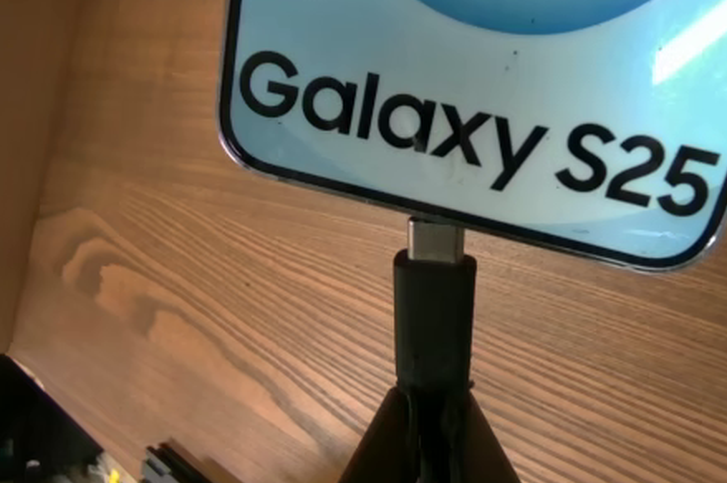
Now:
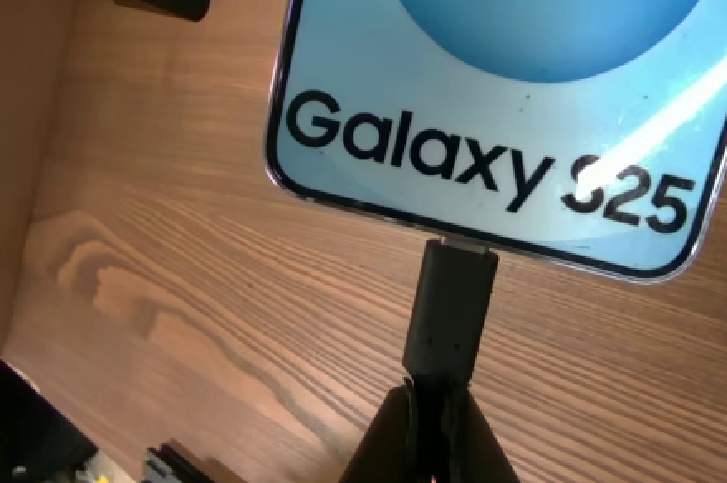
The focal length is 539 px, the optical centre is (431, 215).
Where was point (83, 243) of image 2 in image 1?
[87, 241]
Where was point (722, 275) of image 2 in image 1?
[724, 278]
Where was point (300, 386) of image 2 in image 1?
[296, 387]
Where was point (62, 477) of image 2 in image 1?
[74, 471]
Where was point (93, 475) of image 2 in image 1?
[105, 469]
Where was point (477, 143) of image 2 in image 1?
moved
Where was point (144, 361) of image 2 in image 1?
[144, 359]
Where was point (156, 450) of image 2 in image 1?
[154, 449]
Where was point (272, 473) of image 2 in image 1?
[268, 475]
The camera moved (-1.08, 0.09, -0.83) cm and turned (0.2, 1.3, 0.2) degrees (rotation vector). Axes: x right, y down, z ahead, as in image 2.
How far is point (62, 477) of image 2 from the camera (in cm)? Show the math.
Same point in image 1: (74, 471)
Lens distortion: small
Corrected for the turn = (74, 471) rotated by (-0.2, -1.3, -0.2) degrees = (56, 479)
Disparity in x = 56 - 62 = -6 px, too small to triangulate
Estimated depth ≈ 201.6 cm
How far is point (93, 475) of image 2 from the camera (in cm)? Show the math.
Same point in image 1: (105, 469)
Lens distortion: small
Corrected for the turn = (105, 469) rotated by (-0.2, -1.3, -0.2) degrees = (88, 476)
Disparity in x = 88 - 93 = -5 px, too small to triangulate
Estimated depth ≈ 196.6 cm
